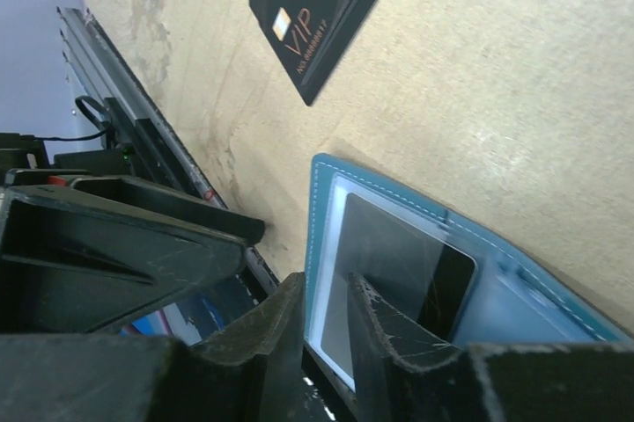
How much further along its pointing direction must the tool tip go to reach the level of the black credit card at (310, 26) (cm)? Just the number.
7.5
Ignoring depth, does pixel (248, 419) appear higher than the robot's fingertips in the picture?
no
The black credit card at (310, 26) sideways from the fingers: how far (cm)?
0.5 to the left
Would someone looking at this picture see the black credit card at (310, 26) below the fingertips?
no
